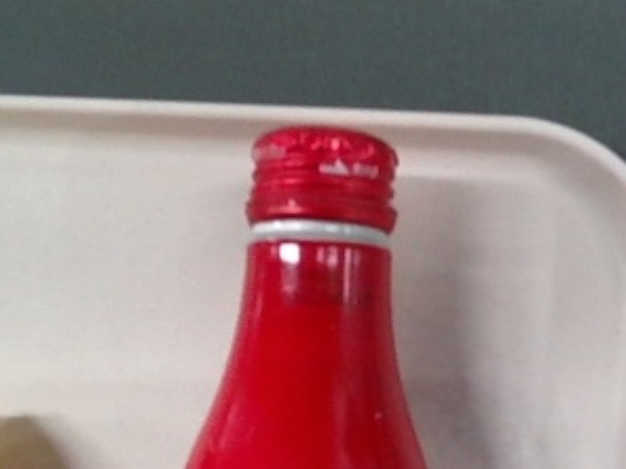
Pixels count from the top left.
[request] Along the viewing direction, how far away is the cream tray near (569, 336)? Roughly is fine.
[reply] 17 centimetres
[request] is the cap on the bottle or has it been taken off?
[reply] the cap is on the bottle.
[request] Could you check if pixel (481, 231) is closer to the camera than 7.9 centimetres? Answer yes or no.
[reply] no
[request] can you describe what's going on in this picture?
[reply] the top part of a shiny red bottle is seen against a cream tray with a rounded corner. there's a dark greenish-grey surface beyond the tray, and a bit of a tan or yellowish object peeks in at the bottom left.
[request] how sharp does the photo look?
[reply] it's a bit soft and grainy, without much fine detail.
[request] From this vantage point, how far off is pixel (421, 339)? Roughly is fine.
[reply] 18 centimetres
